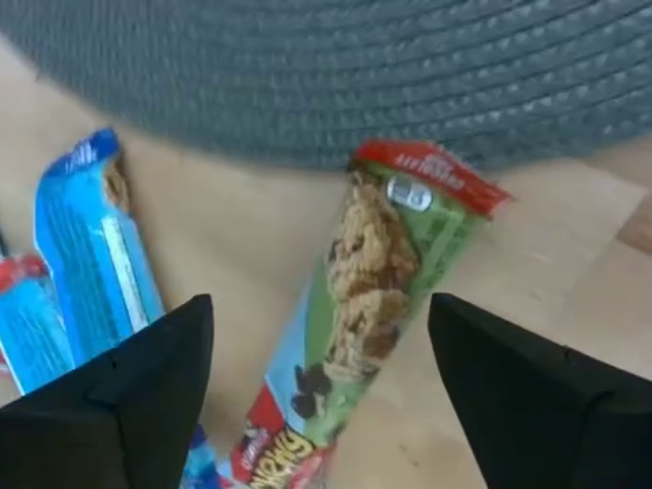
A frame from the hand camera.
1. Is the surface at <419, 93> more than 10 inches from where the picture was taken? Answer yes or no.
no
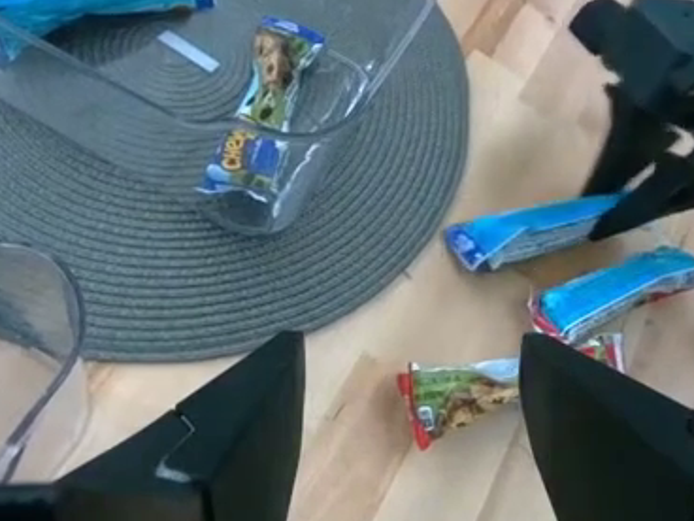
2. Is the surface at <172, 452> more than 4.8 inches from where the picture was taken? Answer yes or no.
no
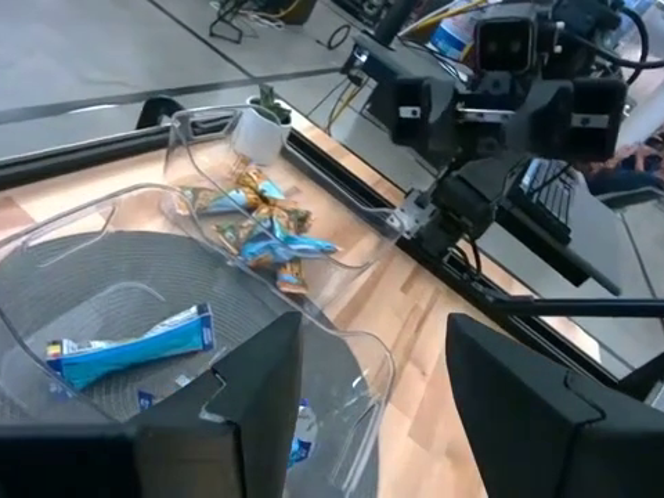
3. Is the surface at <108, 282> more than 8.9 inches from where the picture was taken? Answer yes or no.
yes
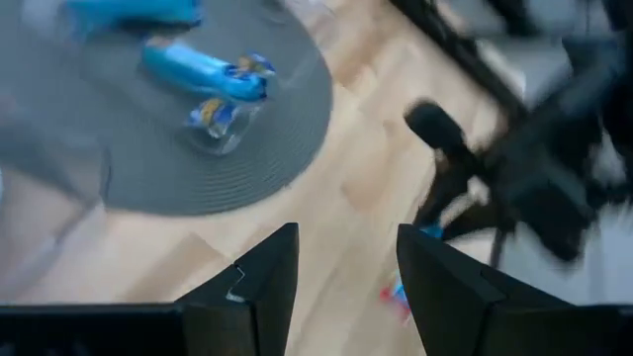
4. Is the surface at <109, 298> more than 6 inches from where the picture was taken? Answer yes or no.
yes
